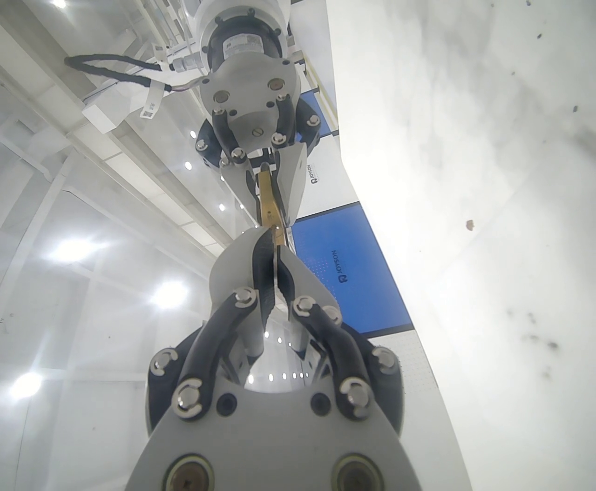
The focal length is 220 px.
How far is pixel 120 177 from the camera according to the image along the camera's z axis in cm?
372.2

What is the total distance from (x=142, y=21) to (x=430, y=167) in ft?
19.807

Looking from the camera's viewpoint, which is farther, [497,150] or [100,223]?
[100,223]

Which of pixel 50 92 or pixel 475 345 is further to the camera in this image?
pixel 50 92

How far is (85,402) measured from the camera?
9.274ft

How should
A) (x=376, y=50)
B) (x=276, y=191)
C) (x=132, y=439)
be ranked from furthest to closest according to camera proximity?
(x=132, y=439)
(x=376, y=50)
(x=276, y=191)

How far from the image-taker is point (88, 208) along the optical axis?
323.4cm

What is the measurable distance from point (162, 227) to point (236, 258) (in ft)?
16.292

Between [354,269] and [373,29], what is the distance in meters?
2.175

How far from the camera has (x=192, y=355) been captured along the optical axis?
72mm

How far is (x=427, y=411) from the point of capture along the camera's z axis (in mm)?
1642

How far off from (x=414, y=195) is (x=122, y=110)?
169.43 inches

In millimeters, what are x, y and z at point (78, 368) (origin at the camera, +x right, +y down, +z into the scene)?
(-2792, 1666, 2840)

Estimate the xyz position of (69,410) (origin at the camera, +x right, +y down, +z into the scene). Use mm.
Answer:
(-2805, 2158, 2637)

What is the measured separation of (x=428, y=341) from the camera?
1.401 feet

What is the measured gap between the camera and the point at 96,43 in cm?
319.1

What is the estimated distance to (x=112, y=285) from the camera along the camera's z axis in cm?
344.2

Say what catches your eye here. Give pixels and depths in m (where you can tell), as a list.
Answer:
- padlock [267,204]: 0.145 m
- thin key [279,242]
